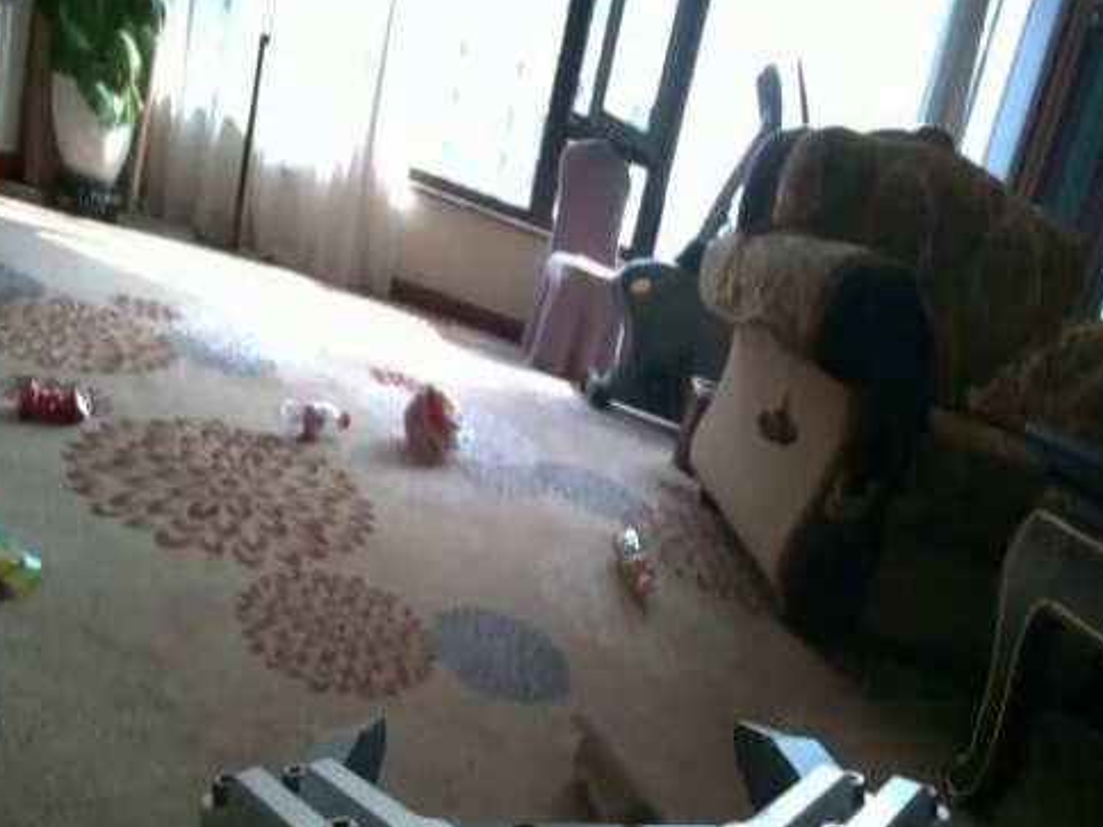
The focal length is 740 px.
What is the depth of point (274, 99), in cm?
374.6
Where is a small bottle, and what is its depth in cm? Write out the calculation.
Position in the image: (311, 420)
Opposite edges: (283, 420), (349, 420)
Size in the image = 349 - 283 = 66 px
Actual size ≈ 16.8 cm
Depth = focal length * actual size / size in the image = 740 * 16.8 / 66 = 188.4 cm
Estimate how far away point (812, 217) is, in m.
2.060
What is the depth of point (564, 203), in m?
3.906
